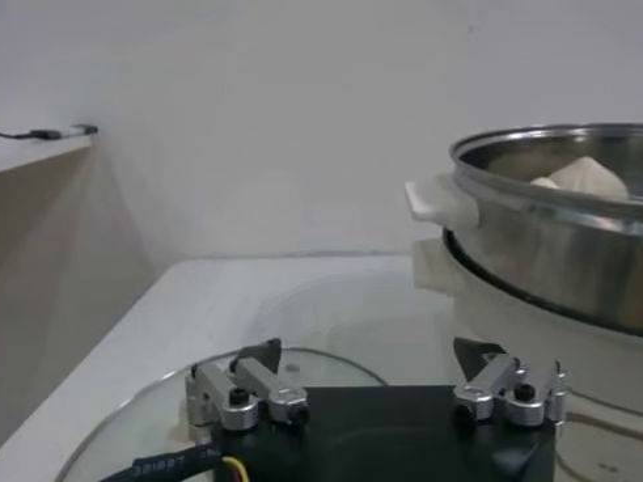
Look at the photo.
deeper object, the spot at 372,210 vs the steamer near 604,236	the spot at 372,210
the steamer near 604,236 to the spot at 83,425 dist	0.442 meters
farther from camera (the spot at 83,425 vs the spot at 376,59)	the spot at 376,59
